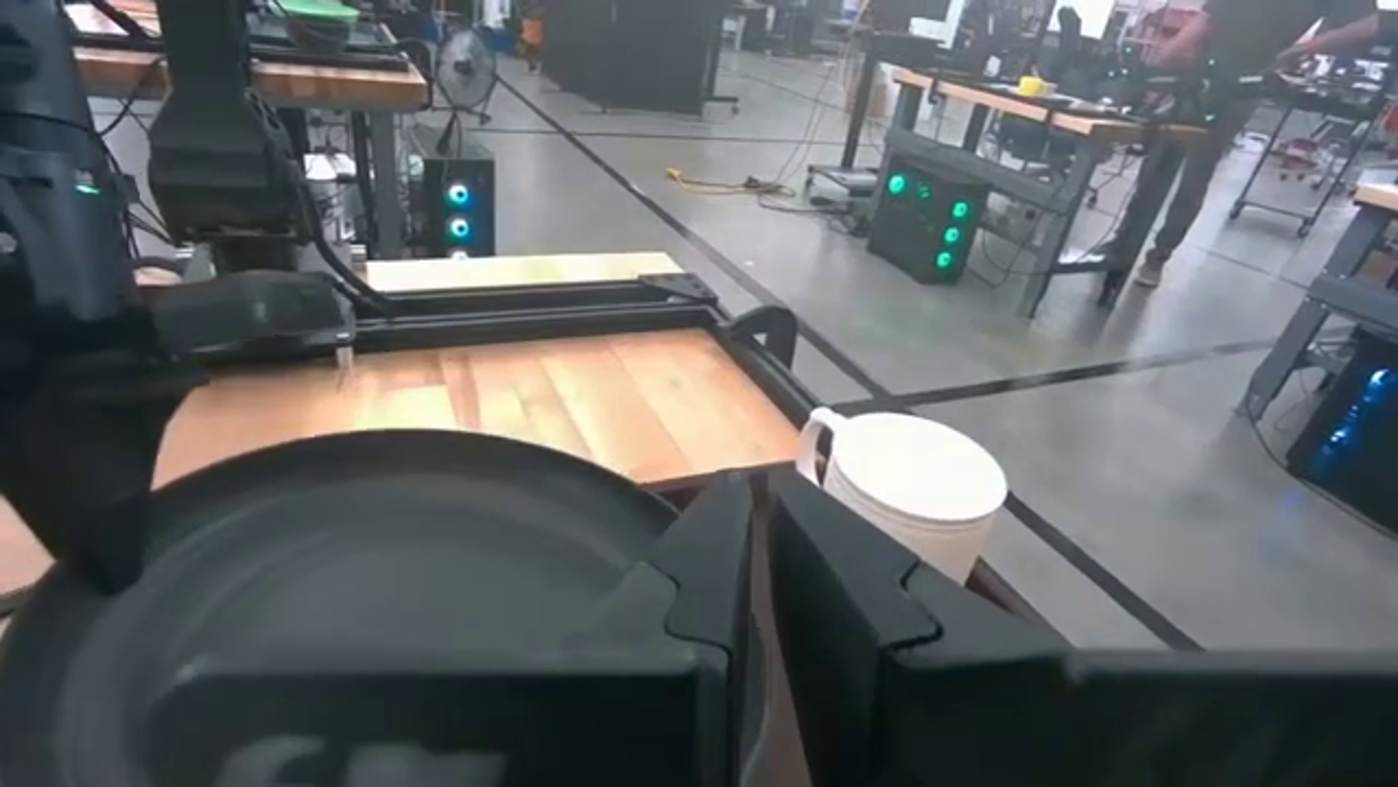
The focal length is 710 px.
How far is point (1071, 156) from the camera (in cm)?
342.2
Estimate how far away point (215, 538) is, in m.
0.279
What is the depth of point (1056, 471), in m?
2.277
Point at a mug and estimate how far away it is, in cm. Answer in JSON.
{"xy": [918, 492], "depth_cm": 33.7}
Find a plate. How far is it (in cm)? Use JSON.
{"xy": [328, 571], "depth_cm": 28.8}
